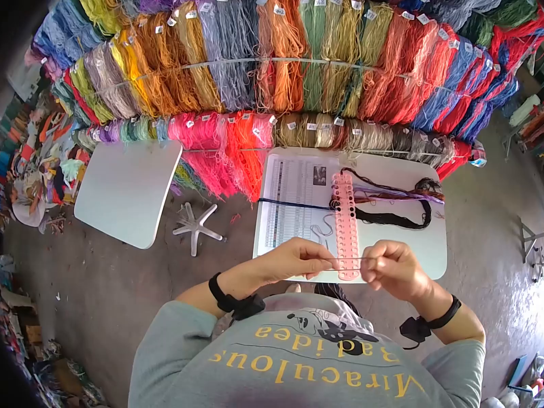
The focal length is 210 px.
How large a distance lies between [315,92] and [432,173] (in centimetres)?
48.2

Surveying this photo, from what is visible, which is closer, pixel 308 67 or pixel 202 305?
pixel 202 305

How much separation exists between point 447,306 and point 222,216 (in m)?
1.414

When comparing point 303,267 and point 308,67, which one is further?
point 308,67

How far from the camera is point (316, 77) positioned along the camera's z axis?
0.438m

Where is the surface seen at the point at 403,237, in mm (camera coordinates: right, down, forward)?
(371, 95, 504)

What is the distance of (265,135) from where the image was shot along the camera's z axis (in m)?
0.591

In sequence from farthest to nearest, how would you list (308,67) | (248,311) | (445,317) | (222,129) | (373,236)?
(222,129), (373,236), (308,67), (248,311), (445,317)

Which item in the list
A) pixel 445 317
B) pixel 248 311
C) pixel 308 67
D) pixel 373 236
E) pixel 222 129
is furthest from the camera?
pixel 222 129

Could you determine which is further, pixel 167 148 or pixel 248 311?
pixel 167 148

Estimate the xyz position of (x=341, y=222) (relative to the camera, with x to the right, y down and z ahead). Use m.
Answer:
(0.184, 0.049, 0.533)

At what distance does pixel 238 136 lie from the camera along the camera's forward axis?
609 millimetres

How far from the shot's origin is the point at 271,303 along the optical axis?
1.557 ft

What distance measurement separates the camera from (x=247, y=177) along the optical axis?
2.688 ft

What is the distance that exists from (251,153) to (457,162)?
2.432 ft

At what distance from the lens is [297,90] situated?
1.599ft

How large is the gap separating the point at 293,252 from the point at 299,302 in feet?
0.673

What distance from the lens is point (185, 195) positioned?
4.968ft

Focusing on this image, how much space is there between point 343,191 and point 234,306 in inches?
15.97

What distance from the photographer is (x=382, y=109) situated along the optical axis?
18.52 inches

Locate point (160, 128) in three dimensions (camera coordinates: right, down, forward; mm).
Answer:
(-393, -260, 620)

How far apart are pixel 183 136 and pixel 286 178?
14.62 inches

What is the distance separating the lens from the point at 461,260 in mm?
1360
